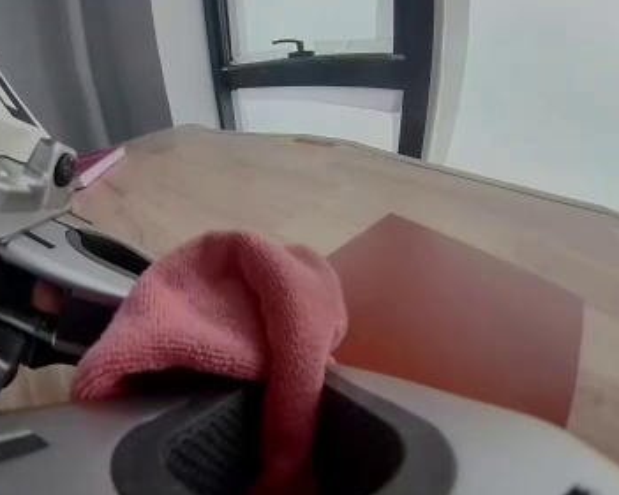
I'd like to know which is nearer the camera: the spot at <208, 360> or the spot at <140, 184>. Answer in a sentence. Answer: Of the spot at <208, 360> and the spot at <140, 184>, the one in front from the camera's view is the spot at <208, 360>.
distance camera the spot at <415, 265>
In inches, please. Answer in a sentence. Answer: The spot at <415, 265> appears at a camera distance of 7.2 inches.
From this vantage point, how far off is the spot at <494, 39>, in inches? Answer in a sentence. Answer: The z-distance from the camera to the spot at <494, 39> is 21.0 inches.
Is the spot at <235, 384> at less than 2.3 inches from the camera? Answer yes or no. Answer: No.
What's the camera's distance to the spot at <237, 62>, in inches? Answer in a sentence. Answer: The photo places the spot at <237, 62> at a depth of 41.3 inches.
